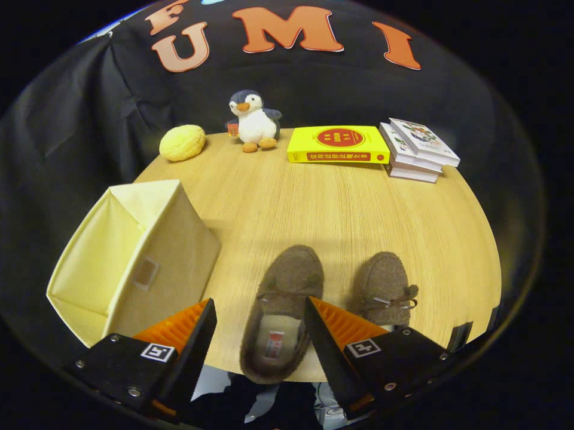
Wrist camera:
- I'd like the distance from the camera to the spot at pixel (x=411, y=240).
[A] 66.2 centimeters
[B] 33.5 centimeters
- B
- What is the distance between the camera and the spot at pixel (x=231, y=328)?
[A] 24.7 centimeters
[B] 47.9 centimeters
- A
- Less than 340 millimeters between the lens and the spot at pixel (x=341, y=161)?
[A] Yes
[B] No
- B
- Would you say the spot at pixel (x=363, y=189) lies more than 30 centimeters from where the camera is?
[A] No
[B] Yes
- B
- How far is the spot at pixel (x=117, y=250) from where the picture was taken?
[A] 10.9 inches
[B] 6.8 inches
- A
